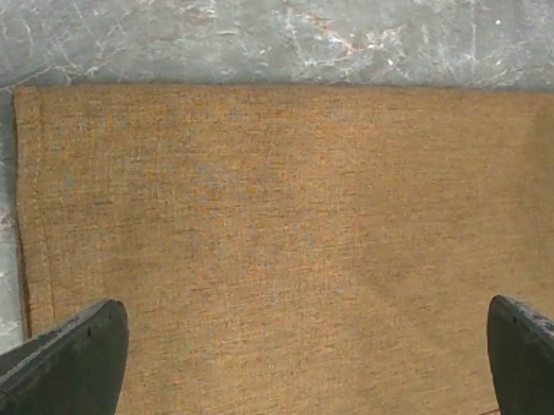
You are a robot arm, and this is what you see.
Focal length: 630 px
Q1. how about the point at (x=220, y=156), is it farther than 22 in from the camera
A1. No

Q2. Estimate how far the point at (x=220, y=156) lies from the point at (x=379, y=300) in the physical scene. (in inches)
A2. 5.4 in

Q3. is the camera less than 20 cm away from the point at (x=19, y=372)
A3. Yes

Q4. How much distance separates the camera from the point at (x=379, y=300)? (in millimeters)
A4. 391 mm

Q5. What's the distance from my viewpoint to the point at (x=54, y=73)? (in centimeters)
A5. 30.5 cm

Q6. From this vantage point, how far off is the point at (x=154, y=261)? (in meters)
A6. 0.329 m

